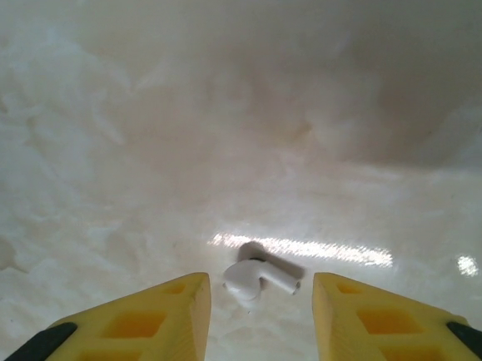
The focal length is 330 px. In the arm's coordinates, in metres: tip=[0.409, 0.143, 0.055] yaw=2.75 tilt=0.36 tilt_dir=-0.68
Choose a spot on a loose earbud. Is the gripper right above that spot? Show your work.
Loose earbud: pixel (255, 276)
Spot straight below the gripper: (299, 216)
Gap right in the image ≈ -0.017 m
Gap up in the image ≈ -0.030 m
Image right, in the arm's axes = (cos(yaw), sin(yaw)) = (cos(2.75), sin(2.75)) = (-0.924, 0.382)
Image up, in the arm's axes = (-sin(yaw), cos(yaw)) = (-0.382, -0.924)
Move = gap right * image right + gap up * image up = -0.017 * (-0.924, 0.382) + (-0.030) * (-0.382, -0.924) = (0.027, 0.021) m
Goal = tip + move = (0.409, 0.143) + (0.027, 0.021) = (0.436, 0.164) m
Distance to move = sqrt(0.027^2 + 0.021^2) = 0.034 m
Lined up (within 0.02 m)? 0.034 >= 0.02, so no
